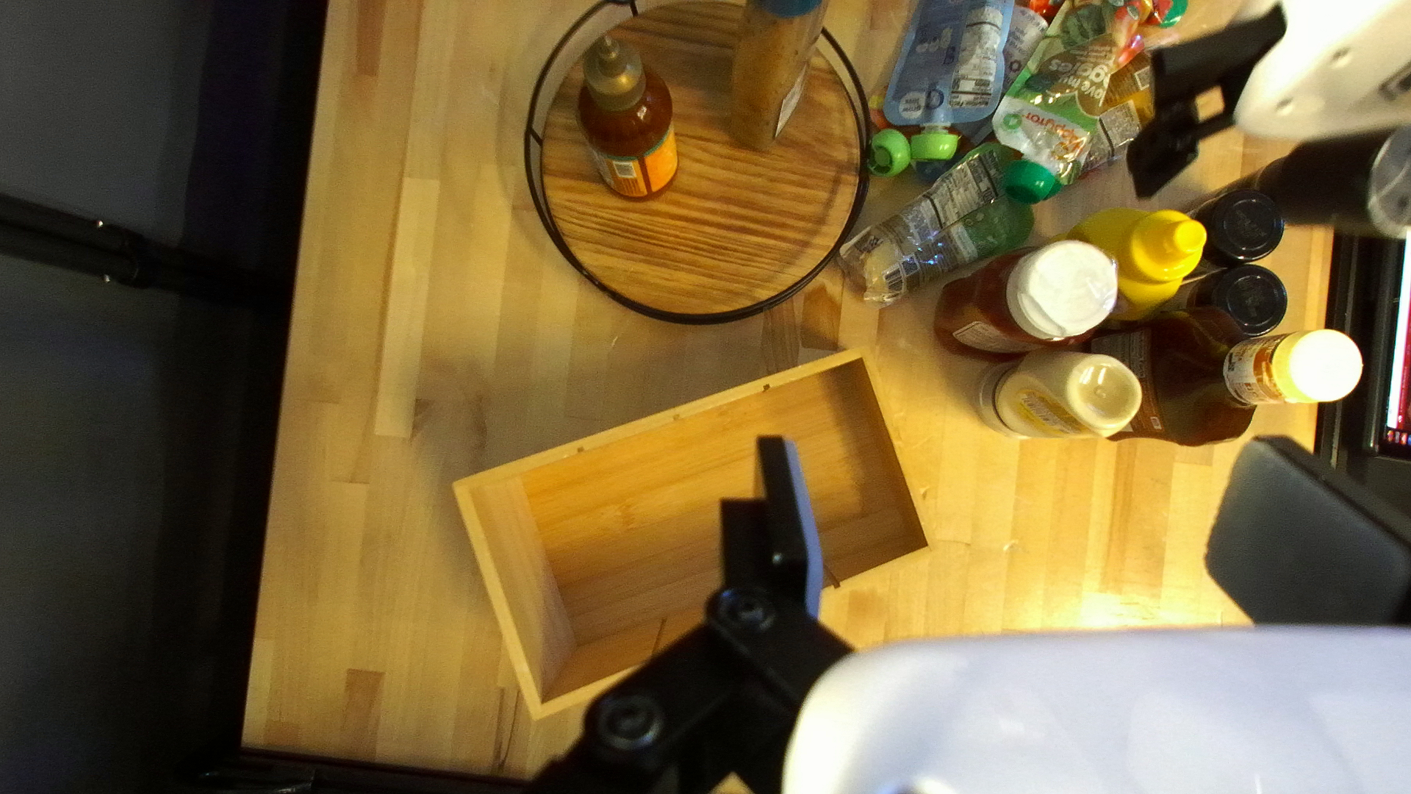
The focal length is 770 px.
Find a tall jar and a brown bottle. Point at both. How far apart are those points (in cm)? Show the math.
Tall jar: pixel (771, 65), depth ≈ 42.1 cm
Brown bottle: pixel (1183, 376), depth ≈ 44.8 cm
Difference in the image plane ≈ 29.5 cm
Depth difference = 44.8 - 42.1 = 2.7 cm
Distance = √(difference in the image plane² + depth difference²) = √(29.5² + 2.7²) = 29.6 cm
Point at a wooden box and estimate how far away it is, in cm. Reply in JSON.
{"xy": [691, 487], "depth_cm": 56.4}
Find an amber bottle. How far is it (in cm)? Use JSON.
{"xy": [630, 126], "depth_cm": 43.4}
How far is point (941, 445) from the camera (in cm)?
56.9
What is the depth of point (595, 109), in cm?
42.6
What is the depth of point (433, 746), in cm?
57.3
